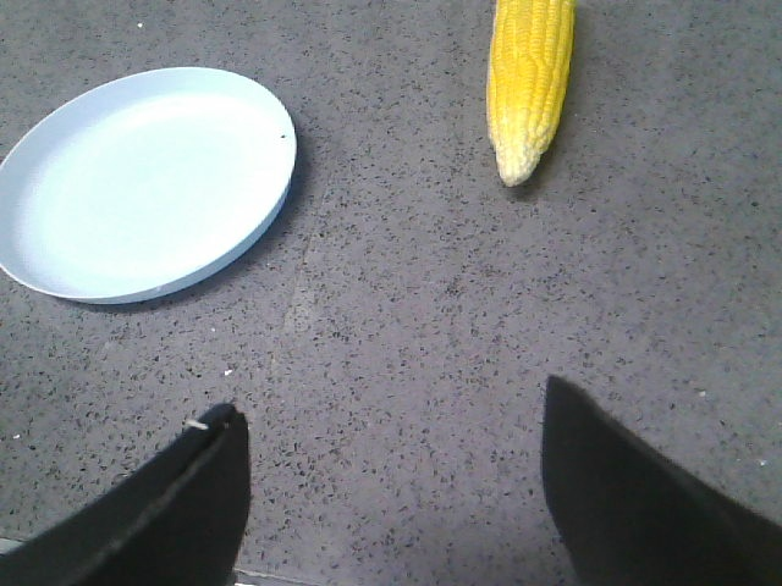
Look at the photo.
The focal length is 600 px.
the corn offset from fingertips: Right 8 cm, up 6 cm and forward 26 cm.
fingers to the plate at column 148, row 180 forward along the approach axis: 28 cm.
the plate lateral offset from jaws: Left 15 cm.
